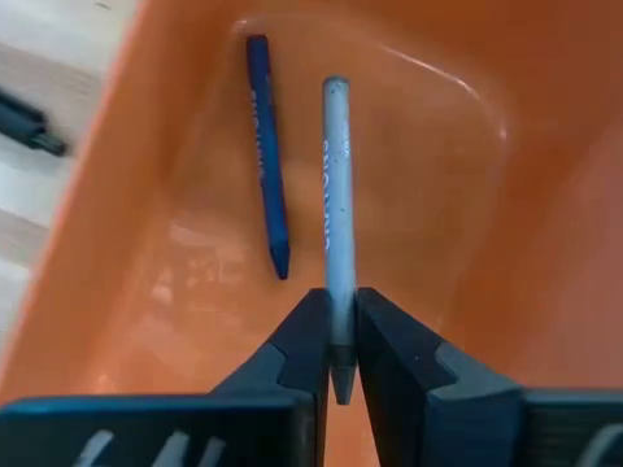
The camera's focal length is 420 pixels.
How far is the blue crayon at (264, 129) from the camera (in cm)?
15.9
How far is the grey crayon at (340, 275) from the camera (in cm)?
10.8
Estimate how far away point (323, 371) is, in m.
0.068
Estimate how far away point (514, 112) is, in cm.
16.5
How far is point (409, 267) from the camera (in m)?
0.170
